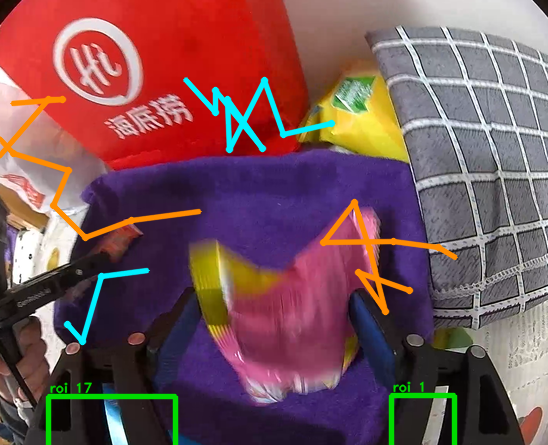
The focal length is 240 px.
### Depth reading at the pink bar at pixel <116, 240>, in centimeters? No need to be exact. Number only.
21

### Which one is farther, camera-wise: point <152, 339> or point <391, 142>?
point <391, 142>

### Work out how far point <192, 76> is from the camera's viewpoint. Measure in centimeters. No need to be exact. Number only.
12

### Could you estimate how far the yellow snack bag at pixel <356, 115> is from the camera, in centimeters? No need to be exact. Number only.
16

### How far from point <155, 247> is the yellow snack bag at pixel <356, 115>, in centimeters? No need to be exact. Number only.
21

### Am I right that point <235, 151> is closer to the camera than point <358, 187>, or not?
No

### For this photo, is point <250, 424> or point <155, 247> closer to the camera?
point <250, 424>

